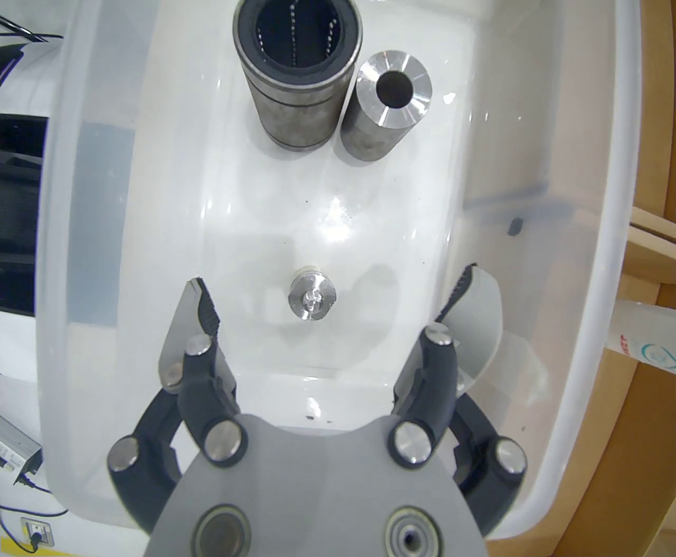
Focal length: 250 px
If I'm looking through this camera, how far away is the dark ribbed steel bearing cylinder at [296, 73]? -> The dark ribbed steel bearing cylinder at [296, 73] lies at roughly 9.8 centimeters from the camera.
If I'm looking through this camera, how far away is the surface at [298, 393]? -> The surface at [298, 393] lies at roughly 18.6 centimeters from the camera.
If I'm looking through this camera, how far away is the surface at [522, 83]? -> The surface at [522, 83] lies at roughly 13.2 centimeters from the camera.
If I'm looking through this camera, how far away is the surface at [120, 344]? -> The surface at [120, 344] lies at roughly 16.7 centimeters from the camera.
